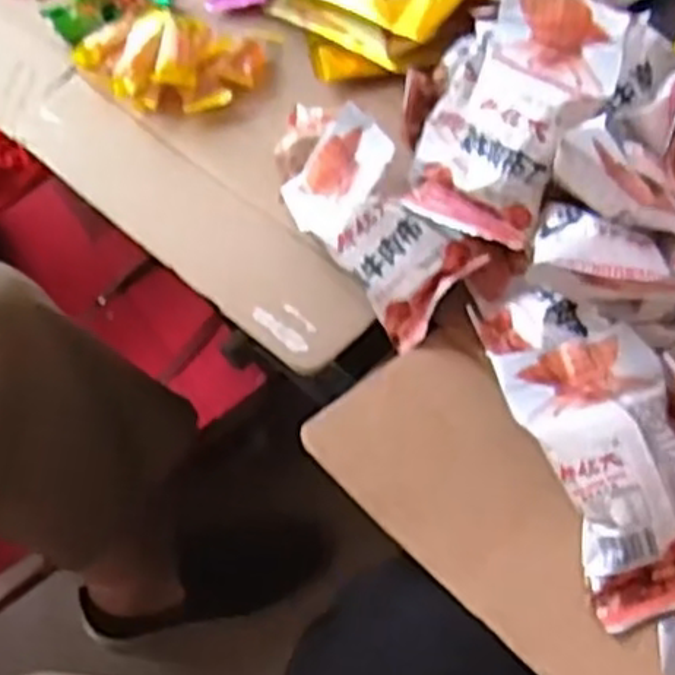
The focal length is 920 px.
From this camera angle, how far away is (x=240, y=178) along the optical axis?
60.6 centimetres

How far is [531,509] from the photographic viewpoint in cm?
46.5

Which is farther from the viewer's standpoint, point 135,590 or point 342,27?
point 135,590

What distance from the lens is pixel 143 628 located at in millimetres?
908

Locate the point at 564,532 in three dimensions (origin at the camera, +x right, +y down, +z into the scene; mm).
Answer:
(111, 96, 454)

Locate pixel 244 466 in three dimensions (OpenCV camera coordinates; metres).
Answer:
(-0.087, 0.121, 0.869)

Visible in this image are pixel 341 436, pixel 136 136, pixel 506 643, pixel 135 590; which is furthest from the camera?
pixel 135 590

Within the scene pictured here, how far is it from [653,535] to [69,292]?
2.240 ft

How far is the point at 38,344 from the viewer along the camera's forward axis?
0.583 m

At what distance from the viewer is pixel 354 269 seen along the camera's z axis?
53.3 centimetres

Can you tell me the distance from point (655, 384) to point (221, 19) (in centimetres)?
43.9

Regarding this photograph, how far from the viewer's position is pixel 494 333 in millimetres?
508

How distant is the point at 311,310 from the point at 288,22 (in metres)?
0.252

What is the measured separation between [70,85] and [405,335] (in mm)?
342

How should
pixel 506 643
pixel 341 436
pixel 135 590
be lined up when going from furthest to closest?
pixel 135 590
pixel 341 436
pixel 506 643

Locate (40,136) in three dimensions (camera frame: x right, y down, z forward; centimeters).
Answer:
(-21.6, -14.6, 66.7)

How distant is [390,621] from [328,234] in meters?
0.236

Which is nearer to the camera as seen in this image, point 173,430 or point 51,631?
point 173,430

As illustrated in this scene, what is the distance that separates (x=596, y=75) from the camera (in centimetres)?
47.8

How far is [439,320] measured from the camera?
53.5 cm

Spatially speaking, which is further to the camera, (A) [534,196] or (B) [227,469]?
(B) [227,469]

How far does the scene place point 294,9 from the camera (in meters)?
0.678

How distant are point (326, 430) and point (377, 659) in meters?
0.120
